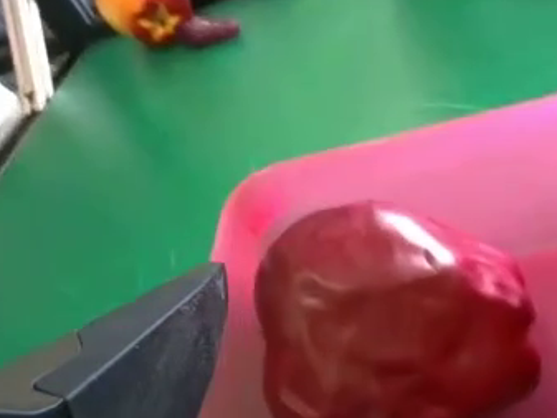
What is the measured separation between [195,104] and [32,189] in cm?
13.1

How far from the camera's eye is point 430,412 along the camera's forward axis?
0.446 feet

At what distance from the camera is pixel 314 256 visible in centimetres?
15.4

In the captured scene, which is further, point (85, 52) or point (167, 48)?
point (85, 52)

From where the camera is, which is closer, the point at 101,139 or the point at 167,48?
the point at 101,139

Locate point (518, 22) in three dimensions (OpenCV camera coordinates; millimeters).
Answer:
(152, -119, 320)

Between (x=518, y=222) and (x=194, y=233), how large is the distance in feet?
0.58

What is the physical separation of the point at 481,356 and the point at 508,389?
0.01 m

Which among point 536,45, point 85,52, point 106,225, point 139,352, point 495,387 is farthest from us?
point 85,52

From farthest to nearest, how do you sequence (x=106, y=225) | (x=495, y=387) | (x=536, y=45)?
(x=106, y=225)
(x=536, y=45)
(x=495, y=387)

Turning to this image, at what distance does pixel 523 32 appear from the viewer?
0.31m

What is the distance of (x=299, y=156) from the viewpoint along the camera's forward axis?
0.31m

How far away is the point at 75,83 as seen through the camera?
0.54 m

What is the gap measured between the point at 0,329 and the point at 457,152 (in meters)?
0.26

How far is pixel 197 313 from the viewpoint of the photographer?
9.5 cm

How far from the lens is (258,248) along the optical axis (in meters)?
0.20

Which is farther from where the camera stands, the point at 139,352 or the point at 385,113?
the point at 385,113

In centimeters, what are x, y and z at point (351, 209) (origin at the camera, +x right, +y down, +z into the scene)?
(2.3, 0.0, 16.3)

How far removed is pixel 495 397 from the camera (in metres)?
0.14

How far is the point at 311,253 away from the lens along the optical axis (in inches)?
6.09

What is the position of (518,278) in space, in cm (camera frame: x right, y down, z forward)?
(7.2, 2.1, 15.2)

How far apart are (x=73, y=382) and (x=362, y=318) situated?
0.279 feet

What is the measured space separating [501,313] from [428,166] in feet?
0.21
